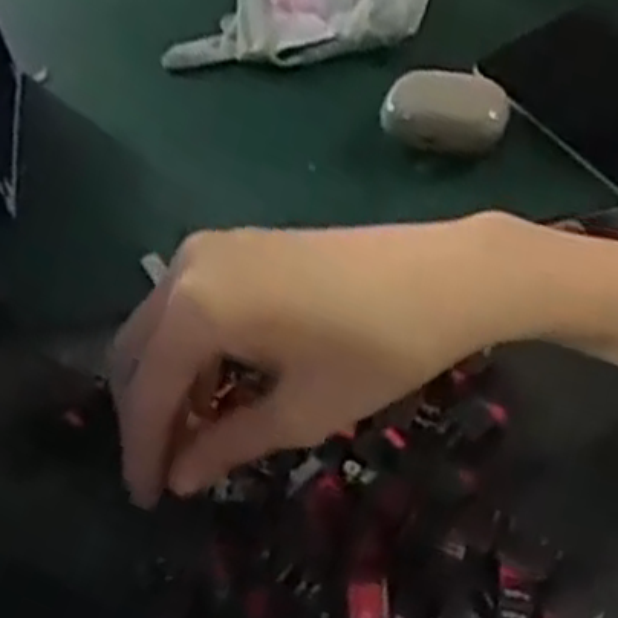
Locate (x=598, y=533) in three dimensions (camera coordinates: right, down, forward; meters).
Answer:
(0.105, 0.081, 0.373)

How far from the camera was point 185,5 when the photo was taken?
61.1 centimetres

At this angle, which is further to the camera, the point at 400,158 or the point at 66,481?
the point at 400,158

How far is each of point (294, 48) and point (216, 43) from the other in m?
0.05

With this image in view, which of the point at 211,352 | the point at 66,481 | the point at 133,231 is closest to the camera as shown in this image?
the point at 211,352

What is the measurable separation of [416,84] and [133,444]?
25.6 centimetres

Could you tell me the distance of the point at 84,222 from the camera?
532mm

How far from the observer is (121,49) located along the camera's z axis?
0.61 metres

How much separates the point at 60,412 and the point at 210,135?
0.569ft

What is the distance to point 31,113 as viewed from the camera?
0.58 m

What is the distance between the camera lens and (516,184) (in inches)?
19.98

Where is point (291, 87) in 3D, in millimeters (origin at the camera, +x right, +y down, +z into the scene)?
(-7, -110, 554)

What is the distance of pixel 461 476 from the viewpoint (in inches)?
15.19

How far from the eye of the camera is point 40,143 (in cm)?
56.9

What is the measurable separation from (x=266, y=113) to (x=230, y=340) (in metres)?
0.26

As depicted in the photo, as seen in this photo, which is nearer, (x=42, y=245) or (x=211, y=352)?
(x=211, y=352)

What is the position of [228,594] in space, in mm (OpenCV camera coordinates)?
(-27, 98, 368)

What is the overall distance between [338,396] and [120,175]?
0.27 meters

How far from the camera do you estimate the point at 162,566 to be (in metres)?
0.38

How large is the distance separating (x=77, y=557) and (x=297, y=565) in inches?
3.42

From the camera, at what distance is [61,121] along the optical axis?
22.82 inches

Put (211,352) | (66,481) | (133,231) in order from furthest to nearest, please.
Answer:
(133,231), (66,481), (211,352)
